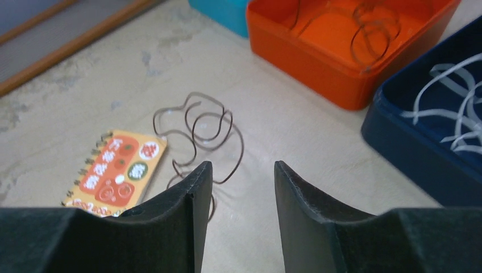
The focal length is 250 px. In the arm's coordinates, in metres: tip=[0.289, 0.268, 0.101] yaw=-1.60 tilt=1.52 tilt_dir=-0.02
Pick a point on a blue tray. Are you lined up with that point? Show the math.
Blue tray: pixel (444, 169)
Where the gripper would land if lowered vertically: (260, 215)
Gap right in the picture: about 0.142 m
Gap up in the picture: about 0.013 m
Picture right, in the arm's axes = (cos(yaw), sin(yaw)) = (cos(-1.60), sin(-1.60)) = (-0.029, -1.000)
Picture up, in the arm's axes = (-sin(yaw), cos(yaw)) = (1.000, -0.029)
Move = gap right * picture right + gap up * picture up = 0.142 * (-0.029, -1.000) + 0.013 * (1.000, -0.029) = (0.009, -0.142) m
New position = tip + move = (0.289, 0.268) + (0.009, -0.142) = (0.298, 0.126) m
Distance to move = sqrt(0.009^2 + (-0.142)^2) = 0.142 m
Lined up (within 0.02 m)? 0.142 >= 0.02, so no
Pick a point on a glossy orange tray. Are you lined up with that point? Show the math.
Glossy orange tray: pixel (340, 42)
Where the gripper would land if lowered vertically: (260, 215)
Gap right in the picture: about 0.118 m
Gap up in the picture: about 0.222 m
Picture right, in the arm's axes = (cos(yaw), sin(yaw)) = (cos(-1.60), sin(-1.60)) = (-0.029, -1.000)
Picture up, in the arm's axes = (-sin(yaw), cos(yaw)) = (1.000, -0.029)
Move = gap right * picture right + gap up * picture up = 0.118 * (-0.029, -1.000) + 0.222 * (1.000, -0.029) = (0.219, -0.124) m
New position = tip + move = (0.289, 0.268) + (0.219, -0.124) = (0.508, 0.144) m
Distance to move = sqrt(0.219^2 + (-0.124)^2) = 0.252 m
Lined up (within 0.02 m)? 0.252 >= 0.02, so no
